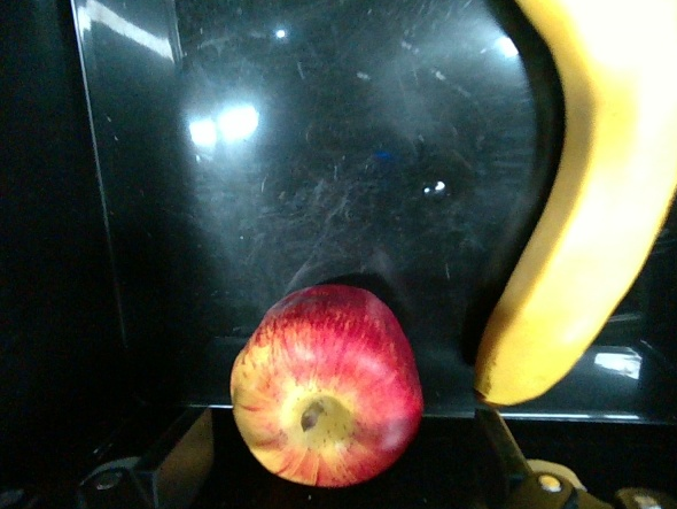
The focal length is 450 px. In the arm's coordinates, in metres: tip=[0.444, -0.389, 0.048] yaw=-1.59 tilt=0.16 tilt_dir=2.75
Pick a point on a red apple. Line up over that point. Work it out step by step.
Red apple: at (326, 387)
Spot straight below the gripper: (342, 432)
Offset right in the image ≈ -0.003 m
Offset up in the image ≈ 0.027 m
Image right, in the arm's axes = (cos(yaw), sin(yaw)) = (cos(-1.59), sin(-1.59)) = (-0.019, -1.000)
Image up, in the arm's axes = (-sin(yaw), cos(yaw)) = (1.000, -0.019)
Move = offset right × image right + offset up × image up = -0.003 × (-0.019, -1.000) + 0.027 × (1.000, -0.019) = (0.027, 0.002) m
Goal = tip + move = (0.444, -0.389) + (0.027, 0.002) = (0.471, -0.387) m
Length of the move = √(0.027² + 0.002²) = 0.027 m
Lined up to begin with (within 0.02 m)? 0.027 ≥ 0.02, so no
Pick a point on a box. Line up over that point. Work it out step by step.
Box: at (344, 156)
Spot straight below the gripper: (342, 432)
Offset right in the image ≈ -0.001 m
Offset up in the image ≈ 0.099 m
Image right, in the arm's axes = (cos(yaw), sin(yaw)) = (cos(-1.59), sin(-1.59)) = (-0.019, -1.000)
Image up, in the arm's axes = (-sin(yaw), cos(yaw)) = (1.000, -0.019)
Move = offset right × image right + offset up × image up = -0.001 × (-0.019, -1.000) + 0.099 × (1.000, -0.019) = (0.099, -0.001) m
Goal = tip + move = (0.444, -0.389) + (0.099, -0.001) = (0.543, -0.390) m
Length of the move = √(0.099² + (-0.001)²) = 0.099 m
Lined up to begin with (within 0.02 m)? 0.099 ≥ 0.02, so no
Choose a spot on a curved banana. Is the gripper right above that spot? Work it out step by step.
Curved banana: at (596, 203)
Spot straight below the gripper: (342, 432)
Offset right in the image ≈ 0.087 m
Offset up in the image ≈ 0.082 m
Image right, in the arm's axes = (cos(yaw), sin(yaw)) = (cos(-1.59), sin(-1.59)) = (-0.019, -1.000)
Image up, in the arm's axes = (-sin(yaw), cos(yaw)) = (1.000, -0.019)
Move = offset right × image right + offset up × image up = 0.087 × (-0.019, -1.000) + 0.082 × (1.000, -0.019) = (0.080, -0.089) m
Goal = tip + move = (0.444, -0.389) + (0.080, -0.089) = (0.524, -0.478) m
Length of the move = √(0.080² + (-0.089)²) = 0.120 m
Lined up (within 0.02 m)? 0.120 ≥ 0.02, so no
